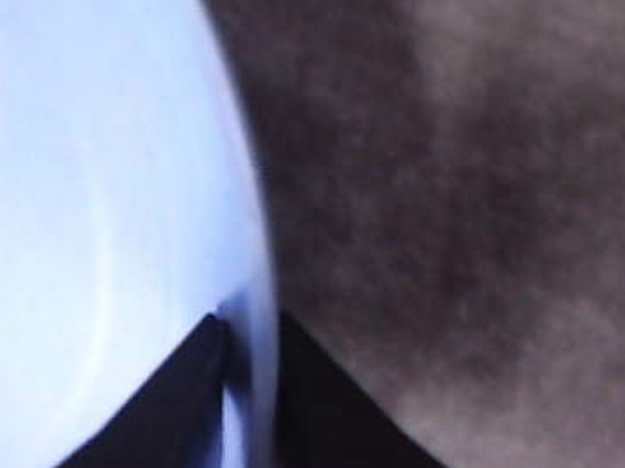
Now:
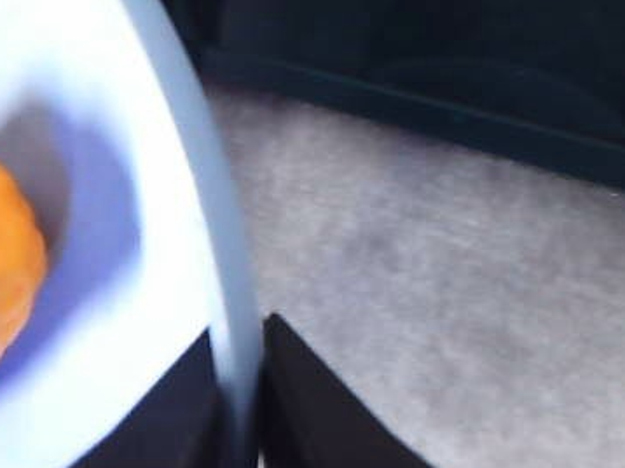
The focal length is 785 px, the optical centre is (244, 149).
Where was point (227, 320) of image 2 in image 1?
moved
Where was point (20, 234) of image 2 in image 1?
out of view
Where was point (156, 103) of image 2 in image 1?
moved
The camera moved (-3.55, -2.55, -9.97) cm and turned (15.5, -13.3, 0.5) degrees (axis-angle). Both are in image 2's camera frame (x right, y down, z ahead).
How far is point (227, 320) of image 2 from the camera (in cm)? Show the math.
Same point in image 1: it moved, so can't triangulate
Estimated depth ~ 8.7 cm
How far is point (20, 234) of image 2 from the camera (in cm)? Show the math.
Same point in image 1: out of view, so can't triangulate
Estimated depth ~ 13.4 cm
